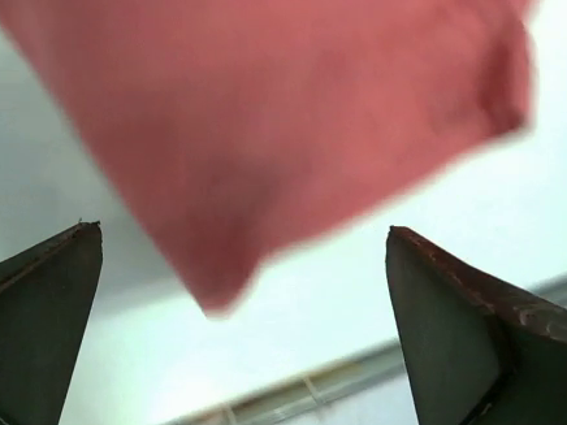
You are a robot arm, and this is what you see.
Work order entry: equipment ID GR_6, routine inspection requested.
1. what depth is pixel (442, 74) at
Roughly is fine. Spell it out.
Two hundred seven millimetres
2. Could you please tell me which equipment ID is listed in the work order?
The equipment ID listed is GR_6.
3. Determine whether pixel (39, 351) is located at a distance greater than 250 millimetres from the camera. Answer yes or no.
No
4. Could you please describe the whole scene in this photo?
A piece of red fabric lies on a pale, whitish surface, and the view of it is quite blurry. Dark gripper fingers come in from the left and right sides. A greyish strip runs along the lower edge of the surface.
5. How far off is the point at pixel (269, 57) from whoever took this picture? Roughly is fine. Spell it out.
One hundred seventy-four millimetres
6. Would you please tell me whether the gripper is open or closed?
The gripper is open.
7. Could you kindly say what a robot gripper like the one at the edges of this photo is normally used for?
It is normally used for grasping and holding objects.
